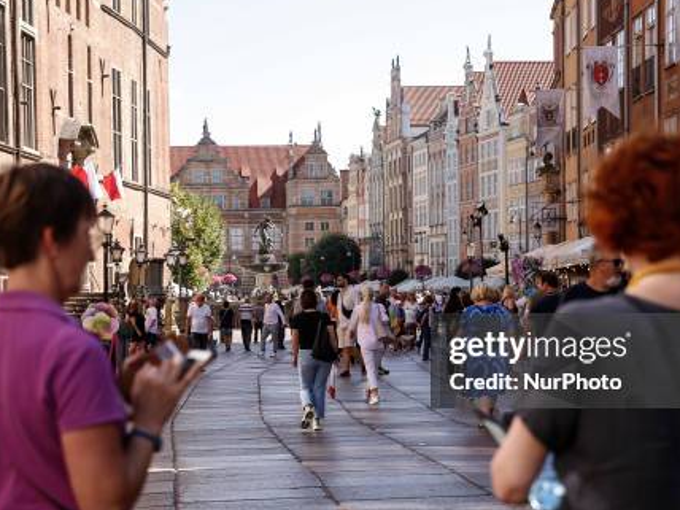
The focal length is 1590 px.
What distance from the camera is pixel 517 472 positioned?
3.09m

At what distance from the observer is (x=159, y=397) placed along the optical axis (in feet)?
10.8

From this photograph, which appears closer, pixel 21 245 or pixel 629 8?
pixel 21 245

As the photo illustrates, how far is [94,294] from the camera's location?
46.5 m

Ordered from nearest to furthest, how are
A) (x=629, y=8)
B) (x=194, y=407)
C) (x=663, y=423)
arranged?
(x=663, y=423) → (x=194, y=407) → (x=629, y=8)

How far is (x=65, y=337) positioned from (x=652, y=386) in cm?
115

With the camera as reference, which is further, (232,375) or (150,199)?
(150,199)

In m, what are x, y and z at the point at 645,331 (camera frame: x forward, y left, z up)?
(3.09, -0.59, -0.15)

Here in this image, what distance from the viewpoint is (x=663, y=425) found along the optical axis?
303 cm

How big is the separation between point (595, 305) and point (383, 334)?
19.6 m

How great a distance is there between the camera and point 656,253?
3.15 metres

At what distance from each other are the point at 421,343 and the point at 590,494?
137 ft

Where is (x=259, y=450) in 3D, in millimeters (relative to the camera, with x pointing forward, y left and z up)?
(15434, 779, -1897)

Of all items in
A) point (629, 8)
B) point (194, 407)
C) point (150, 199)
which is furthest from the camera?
point (150, 199)

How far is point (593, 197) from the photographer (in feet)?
10.6

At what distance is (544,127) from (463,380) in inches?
885

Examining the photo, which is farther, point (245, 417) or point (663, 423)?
point (245, 417)

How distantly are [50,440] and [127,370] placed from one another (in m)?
0.30

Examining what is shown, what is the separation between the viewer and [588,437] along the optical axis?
3.05m

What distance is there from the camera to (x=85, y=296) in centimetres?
4495

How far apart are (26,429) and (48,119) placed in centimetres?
4390

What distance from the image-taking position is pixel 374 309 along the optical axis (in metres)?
23.0

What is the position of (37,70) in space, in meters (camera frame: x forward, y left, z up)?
(44.95, 8.56, 5.21)
